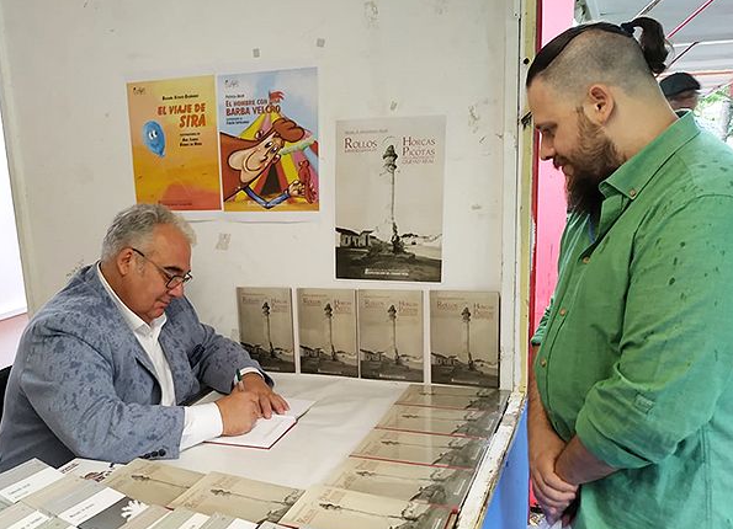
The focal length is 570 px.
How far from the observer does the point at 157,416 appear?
1.23m

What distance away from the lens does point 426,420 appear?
4.47ft

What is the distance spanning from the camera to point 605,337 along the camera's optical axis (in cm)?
93

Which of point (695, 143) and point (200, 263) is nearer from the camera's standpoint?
point (695, 143)

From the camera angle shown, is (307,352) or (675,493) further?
(307,352)

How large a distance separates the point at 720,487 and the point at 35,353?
4.40 feet

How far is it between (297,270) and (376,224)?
28cm

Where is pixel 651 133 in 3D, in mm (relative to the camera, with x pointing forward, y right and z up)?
(941, 471, 217)

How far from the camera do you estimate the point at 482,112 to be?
1.48m

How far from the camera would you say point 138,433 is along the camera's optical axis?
3.92 ft

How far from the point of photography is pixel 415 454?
1188 mm

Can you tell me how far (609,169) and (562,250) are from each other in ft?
0.92

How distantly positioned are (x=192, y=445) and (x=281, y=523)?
1.42ft

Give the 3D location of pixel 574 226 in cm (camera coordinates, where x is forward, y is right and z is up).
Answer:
(118, 43, 8)

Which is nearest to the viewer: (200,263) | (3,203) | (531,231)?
(531,231)

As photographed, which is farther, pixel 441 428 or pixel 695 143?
pixel 441 428

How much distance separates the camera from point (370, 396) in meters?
1.55

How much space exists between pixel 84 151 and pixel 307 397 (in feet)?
3.62

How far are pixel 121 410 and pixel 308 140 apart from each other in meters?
0.86

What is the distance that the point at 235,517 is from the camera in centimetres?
93

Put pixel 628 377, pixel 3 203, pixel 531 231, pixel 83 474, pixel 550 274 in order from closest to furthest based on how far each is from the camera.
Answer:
pixel 628 377
pixel 83 474
pixel 531 231
pixel 550 274
pixel 3 203

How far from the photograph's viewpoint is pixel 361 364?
1.65 metres

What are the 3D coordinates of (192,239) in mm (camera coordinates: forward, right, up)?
(1544, -473, 69)
